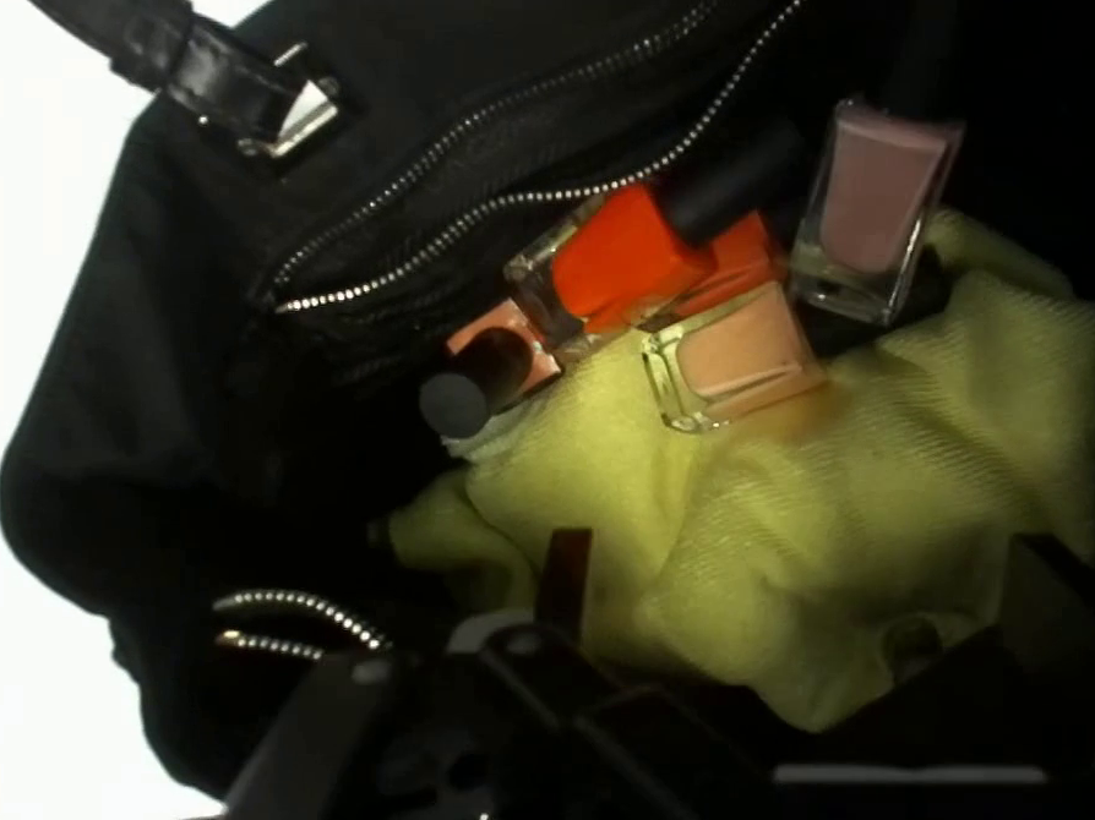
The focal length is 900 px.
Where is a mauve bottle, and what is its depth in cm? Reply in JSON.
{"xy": [873, 209], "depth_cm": 19.4}
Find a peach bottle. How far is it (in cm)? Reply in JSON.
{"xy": [746, 349], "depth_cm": 23.5}
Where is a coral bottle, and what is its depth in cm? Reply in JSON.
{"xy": [526, 331], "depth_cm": 22.9}
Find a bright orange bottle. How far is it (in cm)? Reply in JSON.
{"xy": [625, 257], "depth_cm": 20.9}
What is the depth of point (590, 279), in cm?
21.4
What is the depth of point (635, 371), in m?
0.25
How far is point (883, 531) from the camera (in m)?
0.23
